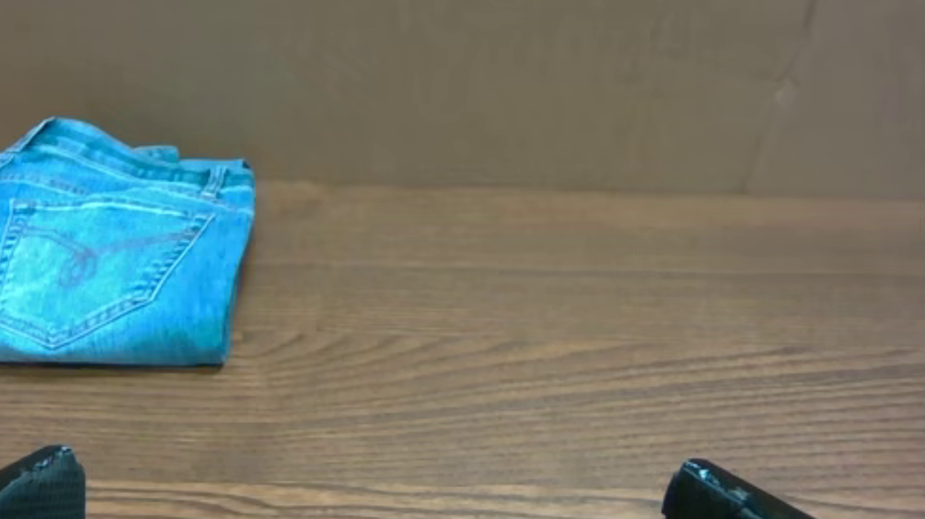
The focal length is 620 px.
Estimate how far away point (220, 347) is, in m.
0.36
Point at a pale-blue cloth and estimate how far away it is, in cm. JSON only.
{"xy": [71, 264], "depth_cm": 39.6}
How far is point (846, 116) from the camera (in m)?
0.59
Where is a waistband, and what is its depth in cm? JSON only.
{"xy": [67, 137], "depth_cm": 52.5}
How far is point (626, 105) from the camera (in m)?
0.58
